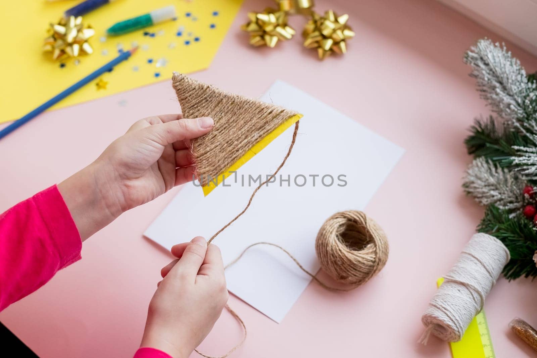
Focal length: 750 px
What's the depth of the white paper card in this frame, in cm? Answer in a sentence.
It's roughly 76.4 centimeters from the lens.

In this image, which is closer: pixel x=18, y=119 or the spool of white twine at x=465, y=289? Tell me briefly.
Closer: the spool of white twine at x=465, y=289

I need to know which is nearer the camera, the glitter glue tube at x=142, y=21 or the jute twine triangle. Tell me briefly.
the jute twine triangle

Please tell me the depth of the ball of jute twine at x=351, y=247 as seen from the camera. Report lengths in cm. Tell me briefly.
73.5 centimeters.

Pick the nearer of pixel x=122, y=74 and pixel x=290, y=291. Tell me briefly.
Looks like pixel x=290, y=291.

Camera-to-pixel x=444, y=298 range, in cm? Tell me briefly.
Close to 68.4 centimeters.

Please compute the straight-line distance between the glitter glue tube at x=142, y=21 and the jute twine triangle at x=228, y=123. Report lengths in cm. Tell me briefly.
26.6 centimeters

